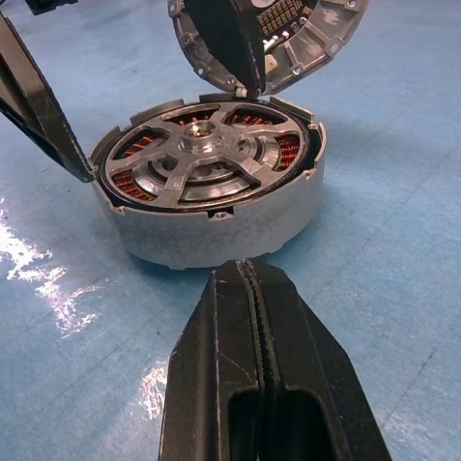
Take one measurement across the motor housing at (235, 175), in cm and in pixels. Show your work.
Real size ≈ 8.4 cm
Edges: (102, 198), (324, 161)
Apparent size = √((324 - 102)² + (198 - 161)²) = 225 px
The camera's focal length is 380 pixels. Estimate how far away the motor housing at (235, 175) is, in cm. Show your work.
Distance from the camera = focal length × real size / apparent size = 380 × 8.4 / 225 = 14.2 cm
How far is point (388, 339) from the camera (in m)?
0.121
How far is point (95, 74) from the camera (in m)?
0.354
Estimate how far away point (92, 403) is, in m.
0.122
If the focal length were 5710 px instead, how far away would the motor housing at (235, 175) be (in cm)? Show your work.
Distance from the camera = focal length × real size / apparent size = 5710 × 8.4 / 225 = 213.2 cm
